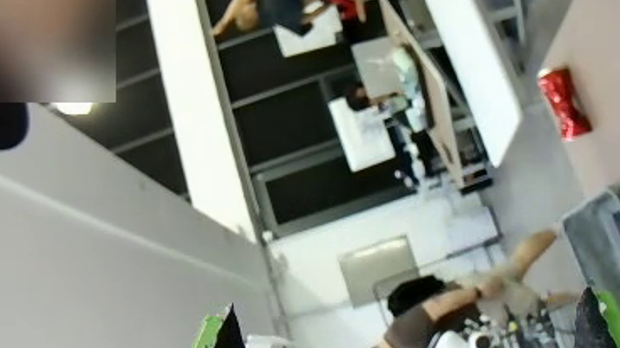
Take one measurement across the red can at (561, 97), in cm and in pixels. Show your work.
Actual span ≈ 11.7 cm
Endpoints: (550, 69), (576, 135)
Span in pixels = √((576 − 550)² + (135 − 69)²) = 71 px
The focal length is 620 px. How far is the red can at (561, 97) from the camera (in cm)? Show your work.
Depth = focal length × actual span / span in pixels = 620 × 11.7 / 71 = 102.2 cm
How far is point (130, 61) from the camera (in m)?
5.154
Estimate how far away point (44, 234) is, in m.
2.333
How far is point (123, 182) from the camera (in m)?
3.300
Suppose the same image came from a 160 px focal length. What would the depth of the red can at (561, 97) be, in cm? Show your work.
Depth = focal length × actual span / span in pixels = 160 × 11.7 / 71 = 26.4 cm
